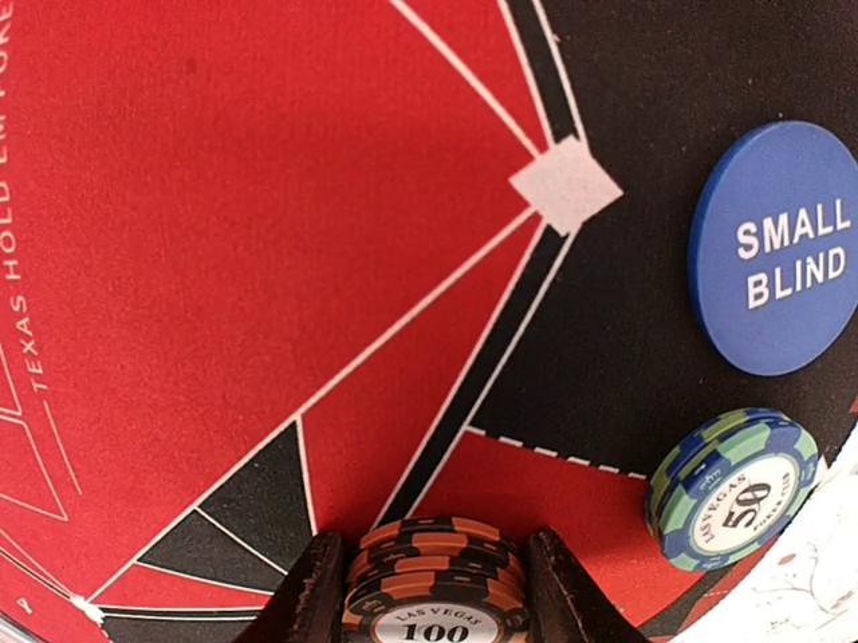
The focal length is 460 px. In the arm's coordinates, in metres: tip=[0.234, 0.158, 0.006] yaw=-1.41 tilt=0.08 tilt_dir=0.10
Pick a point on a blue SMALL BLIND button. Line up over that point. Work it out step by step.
Blue SMALL BLIND button: at (784, 248)
Spot straight below the gripper: (436, 552)
Gap right in the picture ≈ 0.063 m
Gap up in the picture ≈ 0.069 m
Picture right, in the arm's axes = (cos(yaw), sin(yaw)) = (cos(-1.41), sin(-1.41)) = (0.160, -0.987)
Picture up, in the arm's axes = (-sin(yaw), cos(yaw)) = (0.987, 0.160)
Move = gap right × picture right + gap up × picture up = 0.063 × (0.160, -0.987) + 0.069 × (0.987, 0.160) = (0.078, -0.051) m
New position = tip + move = (0.234, 0.158) + (0.078, -0.051) = (0.312, 0.107) m
Length of the move = √(0.078² + (-0.051)²) = 0.093 m
Lined up before moving (within 0.02 m)? 0.093 ≥ 0.02, so no
